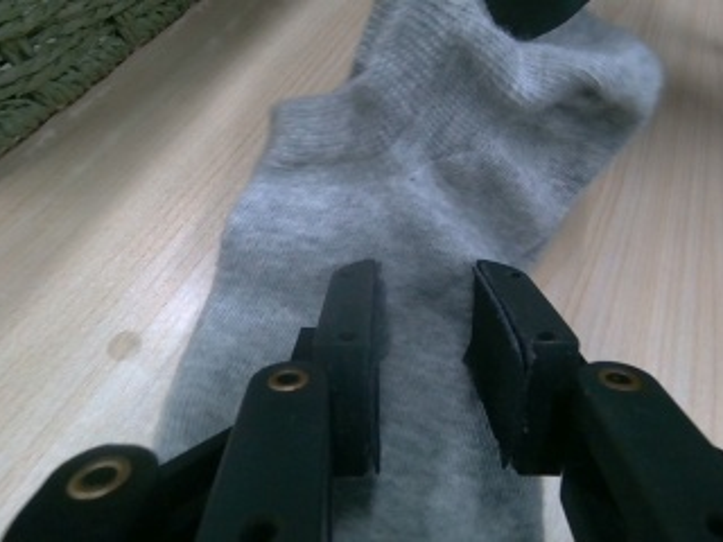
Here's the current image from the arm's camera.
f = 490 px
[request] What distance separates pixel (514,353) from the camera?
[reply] About 74 millimeters
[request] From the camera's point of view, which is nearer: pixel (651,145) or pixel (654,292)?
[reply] Pixel (654,292)
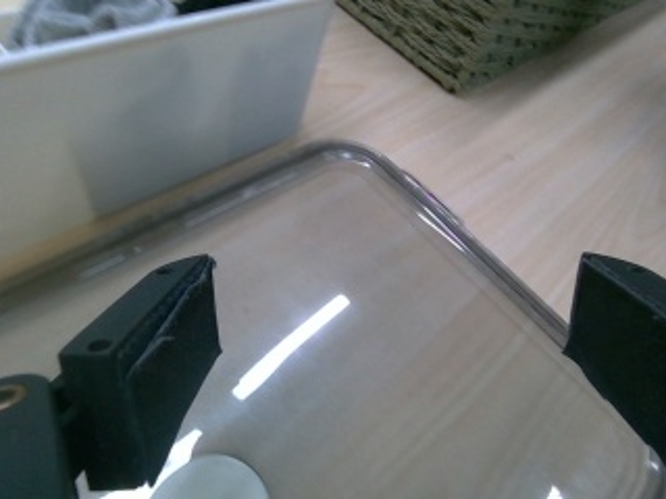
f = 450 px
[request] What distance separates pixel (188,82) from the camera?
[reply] About 149 millimeters
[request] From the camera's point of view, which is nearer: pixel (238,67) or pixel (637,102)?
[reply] Pixel (238,67)
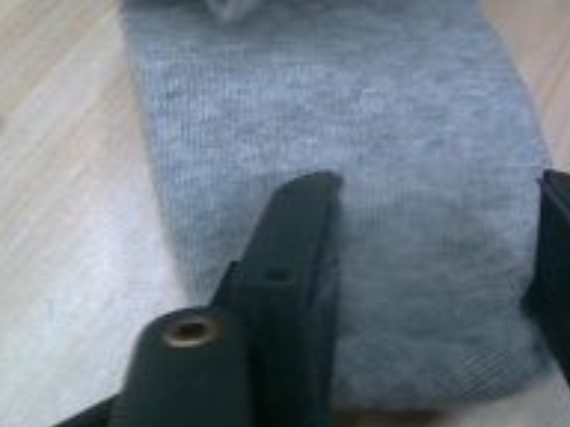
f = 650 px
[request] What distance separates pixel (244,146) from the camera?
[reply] About 101 millimeters
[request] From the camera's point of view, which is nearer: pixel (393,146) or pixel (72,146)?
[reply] Pixel (393,146)
